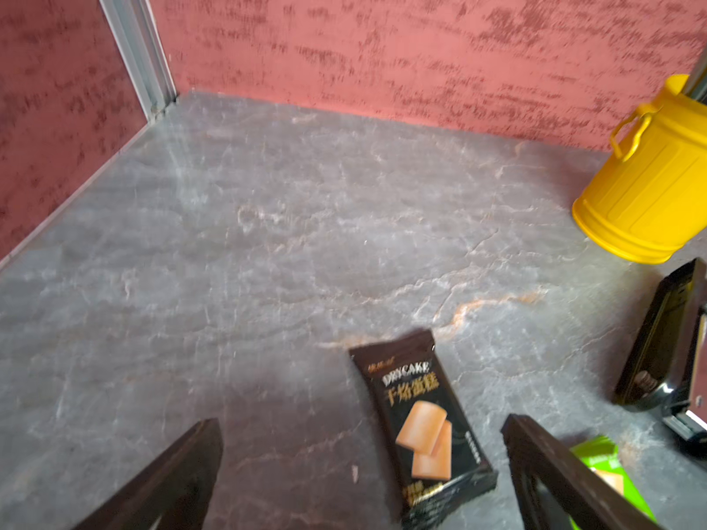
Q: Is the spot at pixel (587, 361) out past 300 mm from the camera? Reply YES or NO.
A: NO.
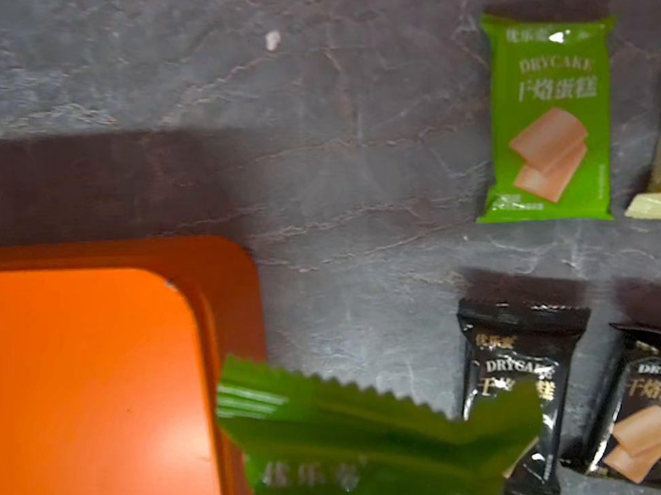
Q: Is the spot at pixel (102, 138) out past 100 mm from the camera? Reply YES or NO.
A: YES.
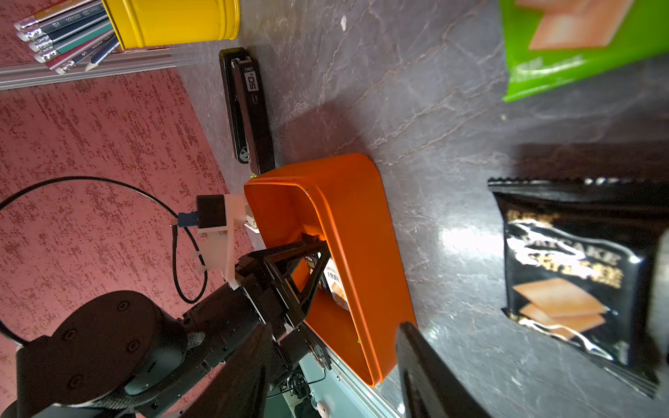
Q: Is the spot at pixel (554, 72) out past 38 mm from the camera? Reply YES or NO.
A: YES.
